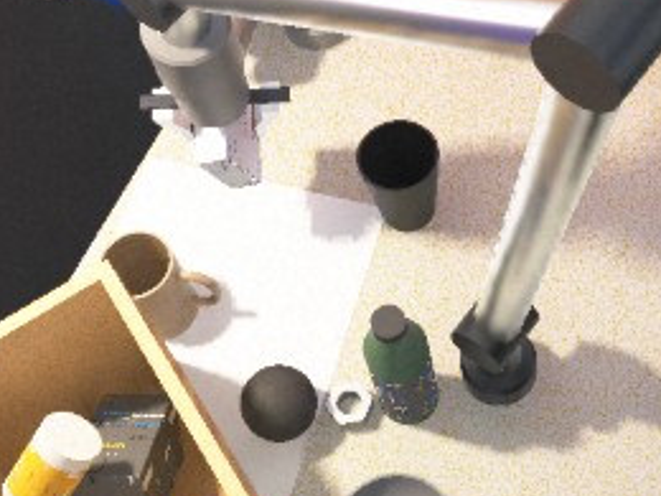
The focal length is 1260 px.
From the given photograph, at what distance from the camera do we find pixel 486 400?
3.826 feet

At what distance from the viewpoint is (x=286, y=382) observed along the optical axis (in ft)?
3.760

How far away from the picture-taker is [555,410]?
1166 millimetres

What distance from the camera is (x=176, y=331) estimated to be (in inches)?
49.37

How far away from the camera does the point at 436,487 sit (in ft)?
3.664

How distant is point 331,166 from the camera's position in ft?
4.342

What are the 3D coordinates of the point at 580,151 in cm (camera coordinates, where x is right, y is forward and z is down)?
(14.2, 70.7, -5.5)

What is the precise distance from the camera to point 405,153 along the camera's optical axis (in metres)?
1.252

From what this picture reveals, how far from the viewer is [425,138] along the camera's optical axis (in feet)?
3.979

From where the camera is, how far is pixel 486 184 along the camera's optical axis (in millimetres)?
1286

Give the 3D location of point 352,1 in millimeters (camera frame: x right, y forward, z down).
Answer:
(13, 736, -143)
